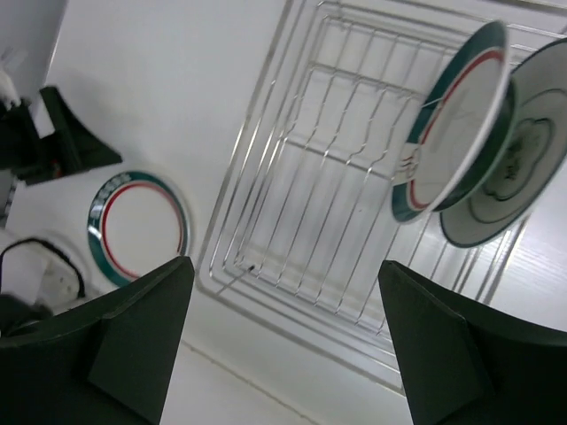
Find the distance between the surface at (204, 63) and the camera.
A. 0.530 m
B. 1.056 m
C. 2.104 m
A
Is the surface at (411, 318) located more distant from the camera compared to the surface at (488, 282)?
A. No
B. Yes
A
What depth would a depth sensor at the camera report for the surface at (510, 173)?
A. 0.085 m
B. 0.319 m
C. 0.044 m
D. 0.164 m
B
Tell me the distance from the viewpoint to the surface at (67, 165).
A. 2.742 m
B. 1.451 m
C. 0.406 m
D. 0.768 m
C
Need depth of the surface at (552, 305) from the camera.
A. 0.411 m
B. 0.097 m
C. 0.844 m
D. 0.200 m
A
